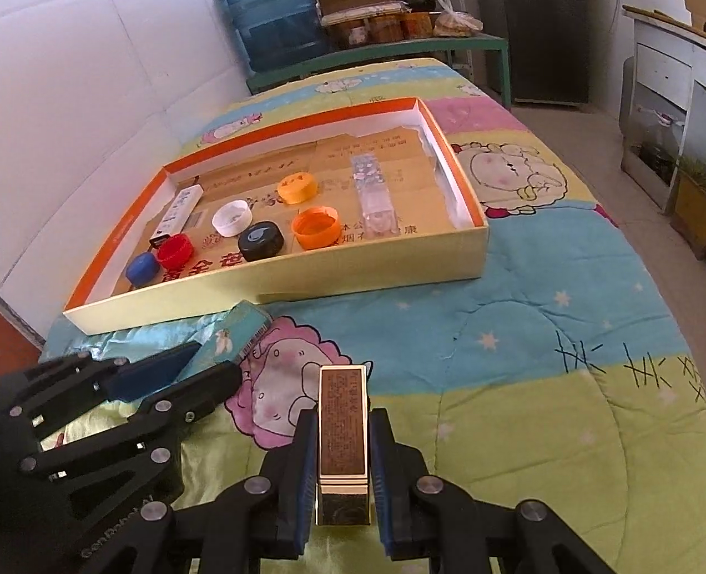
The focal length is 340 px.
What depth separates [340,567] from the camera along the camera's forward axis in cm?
9.4

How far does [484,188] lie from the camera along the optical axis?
0.231 metres

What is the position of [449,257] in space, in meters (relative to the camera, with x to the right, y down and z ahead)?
(0.047, -0.015, 0.163)

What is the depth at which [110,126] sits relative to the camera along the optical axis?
36.8cm

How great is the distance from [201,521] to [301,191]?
0.229 m

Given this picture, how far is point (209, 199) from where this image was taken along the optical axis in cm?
31.0

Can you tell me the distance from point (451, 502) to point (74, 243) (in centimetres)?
44.3

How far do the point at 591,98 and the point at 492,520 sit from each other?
2.594 meters

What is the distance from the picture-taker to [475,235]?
153 mm

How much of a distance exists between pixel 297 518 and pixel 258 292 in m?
0.135

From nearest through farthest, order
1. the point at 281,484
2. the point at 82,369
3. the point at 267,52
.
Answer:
the point at 281,484, the point at 82,369, the point at 267,52

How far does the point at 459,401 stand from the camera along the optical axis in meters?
0.132

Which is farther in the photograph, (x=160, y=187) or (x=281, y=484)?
(x=160, y=187)

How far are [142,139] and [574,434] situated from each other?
62.9 cm

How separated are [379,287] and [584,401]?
117 mm

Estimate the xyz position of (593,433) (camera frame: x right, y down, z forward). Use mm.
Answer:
(101, 57, 106)

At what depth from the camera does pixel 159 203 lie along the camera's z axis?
0.339 m

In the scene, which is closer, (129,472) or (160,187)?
(129,472)

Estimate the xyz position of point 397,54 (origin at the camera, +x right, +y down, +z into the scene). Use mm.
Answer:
(136, -712, 856)

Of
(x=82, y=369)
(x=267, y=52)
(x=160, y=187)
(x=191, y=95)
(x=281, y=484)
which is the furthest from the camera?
(x=267, y=52)

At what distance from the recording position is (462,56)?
5.459 ft

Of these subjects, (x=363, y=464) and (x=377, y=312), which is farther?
(x=377, y=312)

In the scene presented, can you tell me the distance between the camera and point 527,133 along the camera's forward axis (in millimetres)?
290
